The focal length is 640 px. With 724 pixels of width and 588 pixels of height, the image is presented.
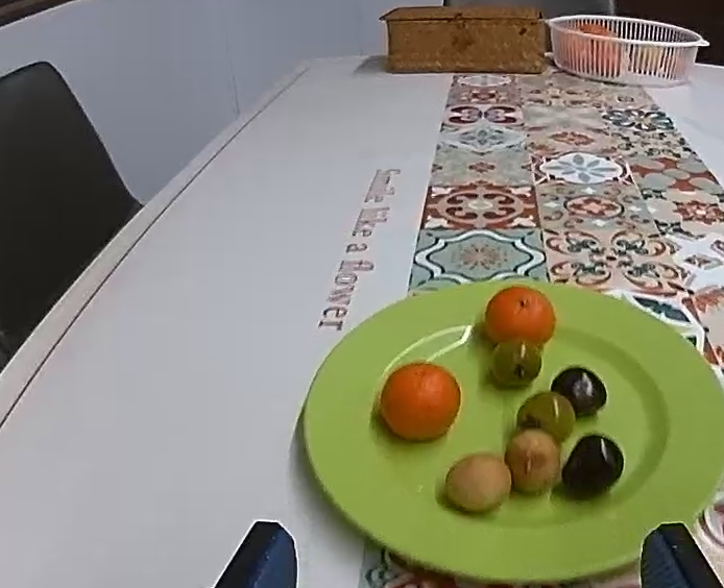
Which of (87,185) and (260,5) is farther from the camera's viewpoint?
(260,5)

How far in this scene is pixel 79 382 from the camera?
40.9cm

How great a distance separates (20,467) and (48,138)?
833mm

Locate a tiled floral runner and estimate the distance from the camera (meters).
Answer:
[508,203], 0.551 meters

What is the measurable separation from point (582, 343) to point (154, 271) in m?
0.35

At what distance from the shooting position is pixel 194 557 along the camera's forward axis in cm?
27.9

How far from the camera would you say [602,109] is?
78.5 cm

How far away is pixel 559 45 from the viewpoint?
955 mm

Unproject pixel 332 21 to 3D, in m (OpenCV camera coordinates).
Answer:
(-0.118, -0.861, 1.902)

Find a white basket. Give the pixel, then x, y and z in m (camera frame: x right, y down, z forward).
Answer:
(628, 47), at (0.381, -0.381, 0.852)

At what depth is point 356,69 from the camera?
42.71 inches

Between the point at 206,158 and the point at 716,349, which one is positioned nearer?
the point at 716,349

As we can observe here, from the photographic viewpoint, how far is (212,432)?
13.85 inches

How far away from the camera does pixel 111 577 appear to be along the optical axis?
0.897 ft

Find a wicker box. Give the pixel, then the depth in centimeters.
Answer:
(466,37), 95.6 centimeters

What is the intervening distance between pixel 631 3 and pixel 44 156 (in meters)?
2.06

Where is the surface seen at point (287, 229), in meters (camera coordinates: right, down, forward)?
(-0.066, -0.056, 0.557)

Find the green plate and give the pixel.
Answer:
(644,527)

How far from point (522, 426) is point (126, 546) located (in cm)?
20.7

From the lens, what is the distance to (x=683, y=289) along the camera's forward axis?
0.41 meters

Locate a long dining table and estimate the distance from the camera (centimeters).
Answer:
[143,328], 45.1 centimeters

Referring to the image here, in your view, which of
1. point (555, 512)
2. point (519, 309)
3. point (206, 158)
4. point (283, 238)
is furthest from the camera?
point (206, 158)
